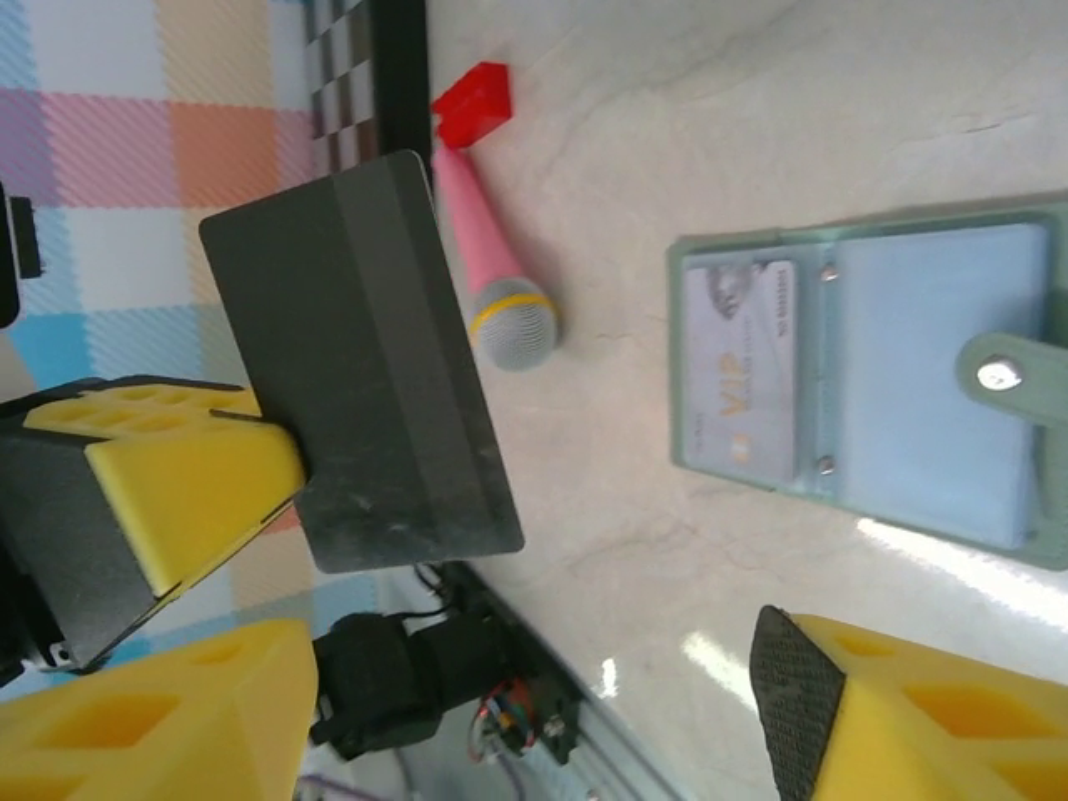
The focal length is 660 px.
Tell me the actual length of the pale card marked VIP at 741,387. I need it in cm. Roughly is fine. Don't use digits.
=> nine centimetres
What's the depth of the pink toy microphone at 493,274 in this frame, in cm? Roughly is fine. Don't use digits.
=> thirty-eight centimetres
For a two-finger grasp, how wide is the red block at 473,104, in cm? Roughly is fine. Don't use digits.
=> four centimetres
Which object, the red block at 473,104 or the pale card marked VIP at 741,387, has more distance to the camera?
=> the red block
